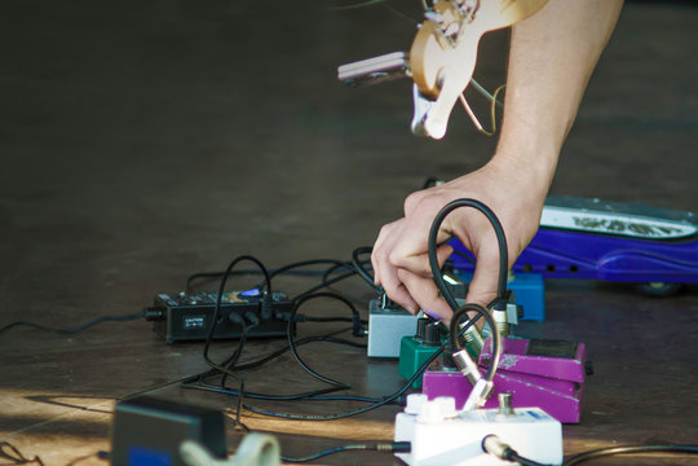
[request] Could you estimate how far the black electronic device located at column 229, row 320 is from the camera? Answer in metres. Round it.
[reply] 1.3 m
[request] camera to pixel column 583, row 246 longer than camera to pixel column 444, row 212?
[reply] yes
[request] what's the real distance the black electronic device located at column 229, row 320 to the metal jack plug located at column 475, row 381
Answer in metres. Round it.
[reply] 0.4 m
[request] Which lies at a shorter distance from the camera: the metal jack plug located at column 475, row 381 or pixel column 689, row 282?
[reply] the metal jack plug located at column 475, row 381
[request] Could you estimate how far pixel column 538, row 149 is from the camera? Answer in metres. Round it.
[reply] 1.1 m
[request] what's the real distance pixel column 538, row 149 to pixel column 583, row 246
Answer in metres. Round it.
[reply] 0.5 m
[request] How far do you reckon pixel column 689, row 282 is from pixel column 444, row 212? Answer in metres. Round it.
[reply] 0.6 m
